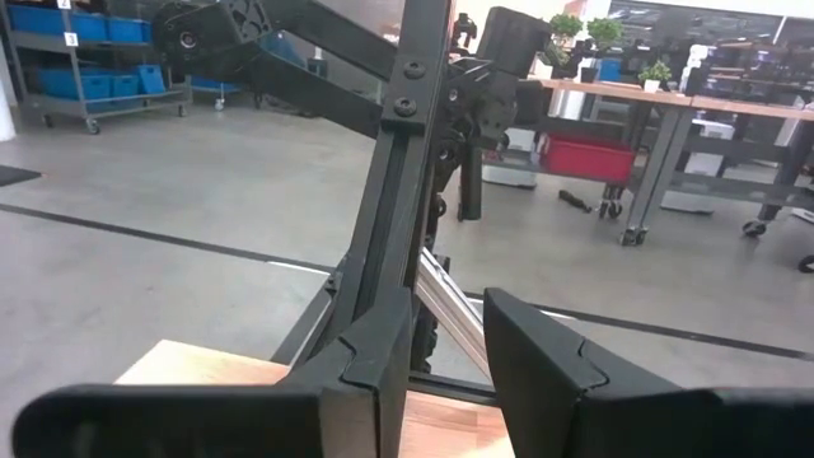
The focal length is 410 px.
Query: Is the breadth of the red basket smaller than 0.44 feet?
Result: no
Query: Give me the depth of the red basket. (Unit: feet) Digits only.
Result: 9.0
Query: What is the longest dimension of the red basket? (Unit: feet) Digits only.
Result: 2.0
